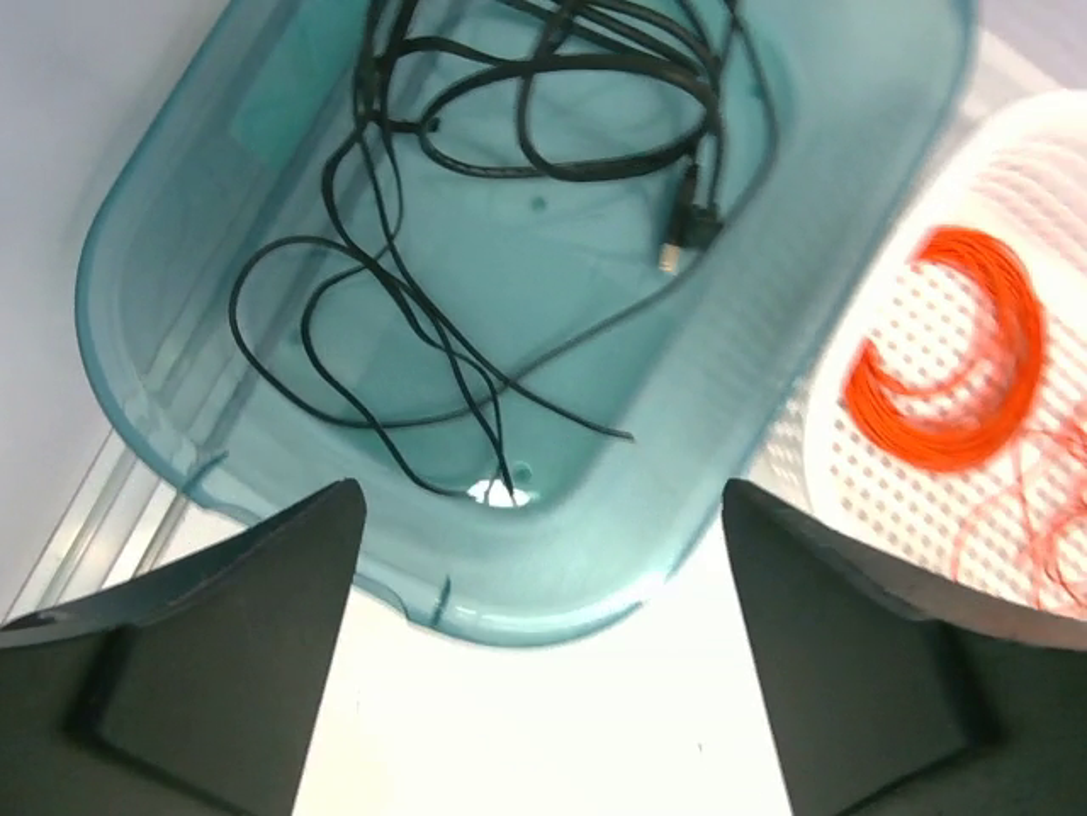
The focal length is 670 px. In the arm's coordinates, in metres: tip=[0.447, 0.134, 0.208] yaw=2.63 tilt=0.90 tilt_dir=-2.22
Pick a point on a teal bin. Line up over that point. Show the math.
Teal bin: pixel (534, 259)
Spot straight below the gripper: (481, 453)
Error right in the picture ≈ 0.026 m
Error up in the picture ≈ 0.097 m
Picture right, in the arm's axes = (cos(yaw), sin(yaw)) = (cos(2.63), sin(2.63)) = (-0.872, 0.490)
Picture up, in the arm's axes = (-sin(yaw), cos(yaw)) = (-0.490, -0.872)
Move = error right × picture right + error up × picture up = 0.026 × (-0.872, 0.490) + 0.097 × (-0.490, -0.872) = (-0.070, -0.072) m
New position = tip + move = (0.447, 0.134) + (-0.070, -0.072) = (0.377, 0.062) m
Length of the move = √((-0.070)² + (-0.072)²) = 0.100 m
Lined up before the move (within 0.02 m)? 0.100 ≥ 0.02, so no
